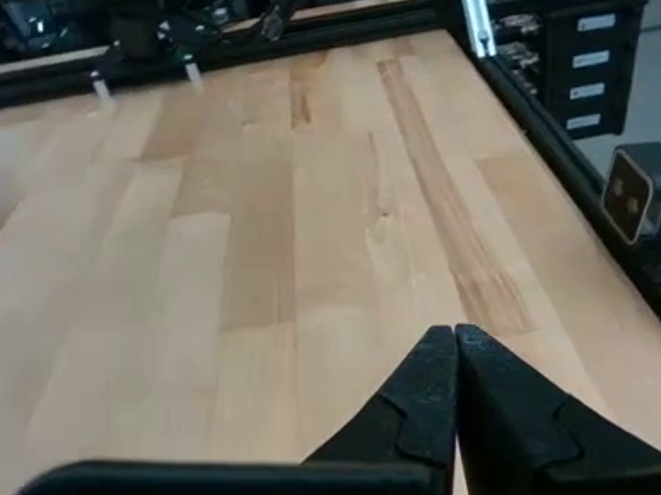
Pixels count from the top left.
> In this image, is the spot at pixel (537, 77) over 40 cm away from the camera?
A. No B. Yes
B. Yes
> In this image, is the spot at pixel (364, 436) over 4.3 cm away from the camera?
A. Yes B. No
A. Yes
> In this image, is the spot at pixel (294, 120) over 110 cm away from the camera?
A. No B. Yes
A. No
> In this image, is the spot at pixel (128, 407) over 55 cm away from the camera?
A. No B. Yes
A. No
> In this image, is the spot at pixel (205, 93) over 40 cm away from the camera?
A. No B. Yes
B. Yes
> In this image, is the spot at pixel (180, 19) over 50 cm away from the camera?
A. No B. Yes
B. Yes
